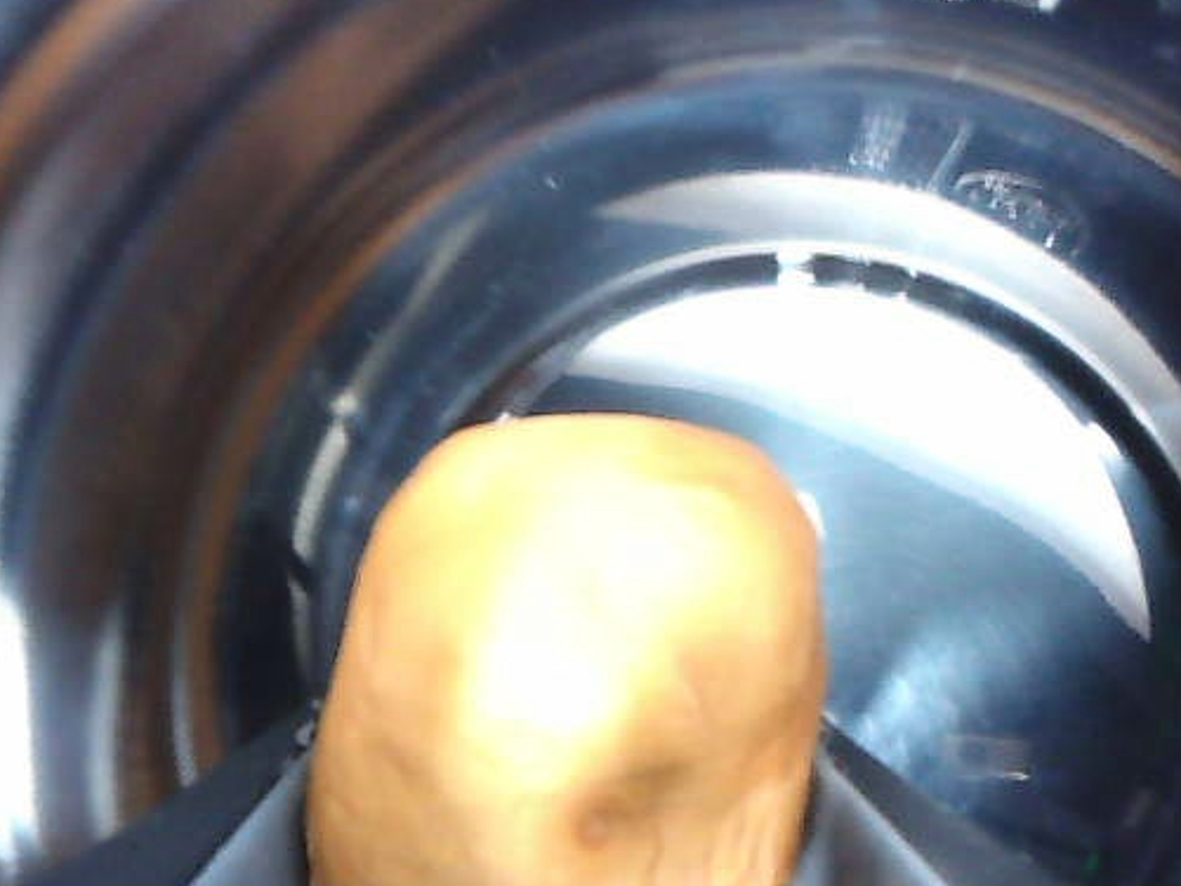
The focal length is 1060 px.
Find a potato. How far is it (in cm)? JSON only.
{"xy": [569, 719], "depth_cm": 9.5}
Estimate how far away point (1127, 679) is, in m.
0.174
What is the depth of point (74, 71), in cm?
11.7
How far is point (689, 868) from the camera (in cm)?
10.1
